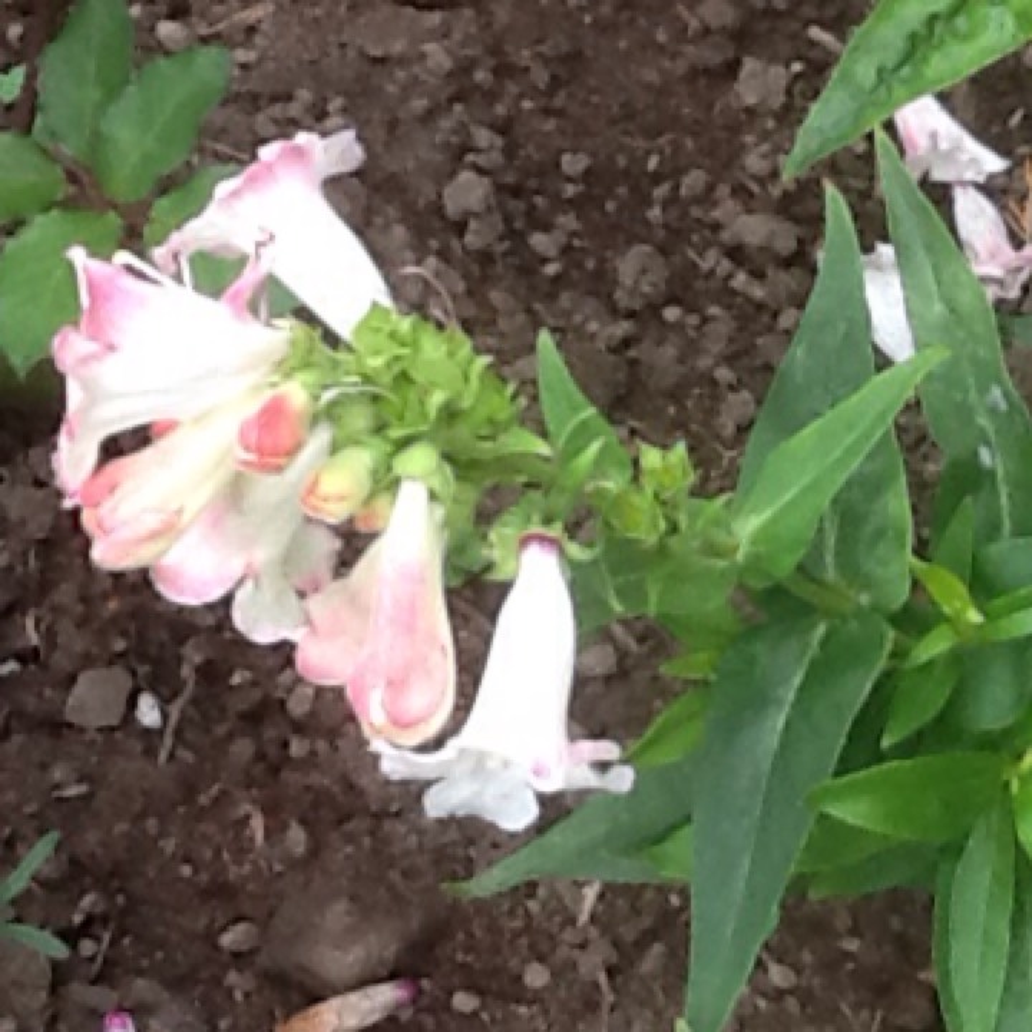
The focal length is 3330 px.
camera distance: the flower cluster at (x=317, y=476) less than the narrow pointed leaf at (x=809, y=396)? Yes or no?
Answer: Yes.
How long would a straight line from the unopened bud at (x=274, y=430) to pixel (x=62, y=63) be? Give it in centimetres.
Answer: 23.3 centimetres or so.
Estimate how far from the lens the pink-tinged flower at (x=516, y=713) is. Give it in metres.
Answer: Maybe 0.465 metres.
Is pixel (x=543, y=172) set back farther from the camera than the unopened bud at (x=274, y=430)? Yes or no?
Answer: Yes.
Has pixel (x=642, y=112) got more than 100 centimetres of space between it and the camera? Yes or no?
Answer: No.
